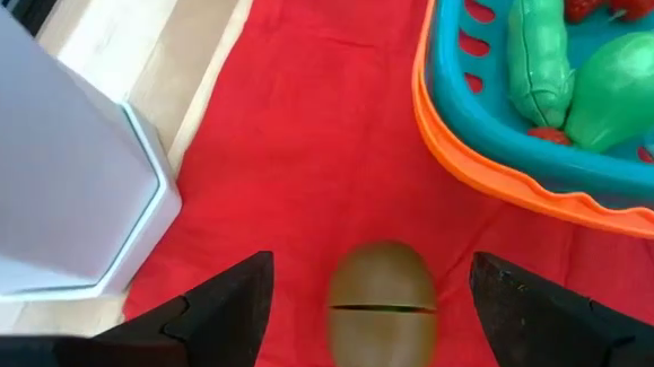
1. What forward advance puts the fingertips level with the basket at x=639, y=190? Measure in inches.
0.5
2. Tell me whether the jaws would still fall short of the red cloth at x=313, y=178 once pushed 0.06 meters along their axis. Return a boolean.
true
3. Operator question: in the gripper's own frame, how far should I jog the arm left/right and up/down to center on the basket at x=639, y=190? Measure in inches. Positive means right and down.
[3.3, -0.8]
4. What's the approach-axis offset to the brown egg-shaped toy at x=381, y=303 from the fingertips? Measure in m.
0.030
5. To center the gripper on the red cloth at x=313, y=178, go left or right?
left
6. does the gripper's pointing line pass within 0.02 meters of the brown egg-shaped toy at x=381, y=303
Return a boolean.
false
